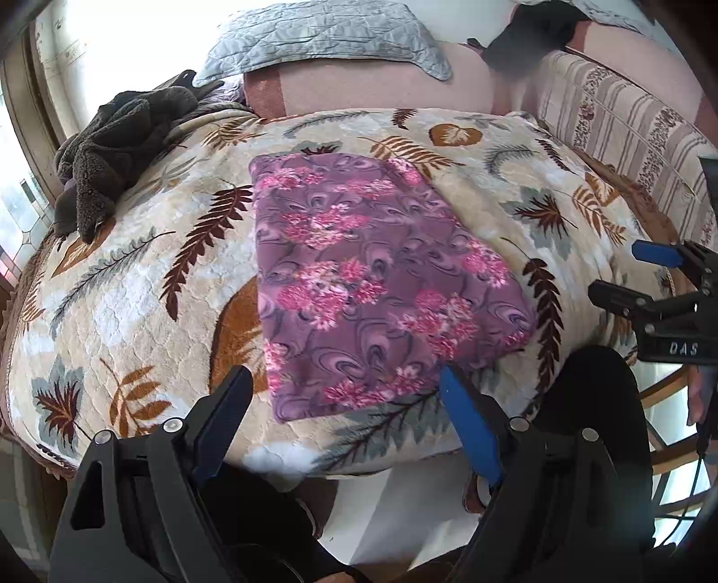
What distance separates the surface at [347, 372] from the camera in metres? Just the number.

0.177

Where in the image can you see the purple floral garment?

[372, 286]

